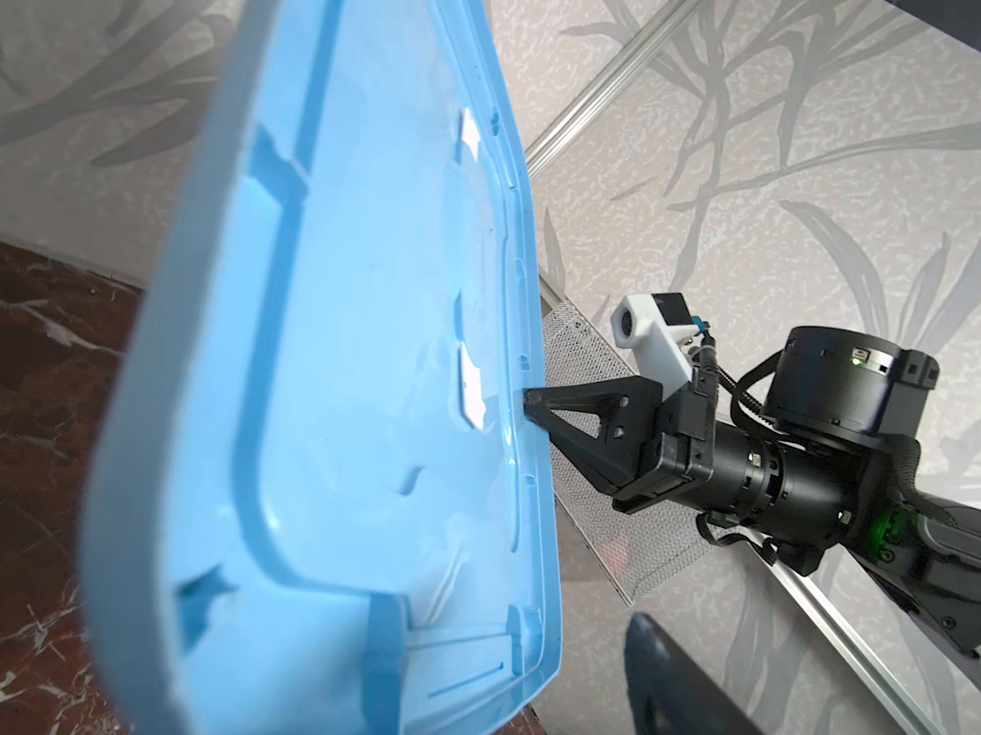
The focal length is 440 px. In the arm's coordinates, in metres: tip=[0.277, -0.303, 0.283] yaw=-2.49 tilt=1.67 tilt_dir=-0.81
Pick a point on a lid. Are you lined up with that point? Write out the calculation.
Lid: at (345, 406)
Where the gripper would land, going straight down: (402, 686)
Error right in the picture ≈ -0.050 m
Error up in the picture ≈ 0.003 m
Picture right, in the arm's axes = (cos(yaw), sin(yaw)) = (cos(-2.49), sin(-2.49)) = (-0.795, -0.606)
Picture up, in the arm's axes = (-sin(yaw), cos(yaw)) = (0.606, -0.795)
Move = error right × picture right + error up × picture up = -0.050 × (-0.795, -0.606) + 0.003 × (0.606, -0.795) = (0.042, 0.028) m
New position = tip + move = (0.277, -0.303) + (0.042, 0.028) = (0.319, -0.275) m
Length of the move = √(0.042² + 0.028²) = 0.050 m
Lined up (within 0.02 m)? 0.050 ≥ 0.02, so no
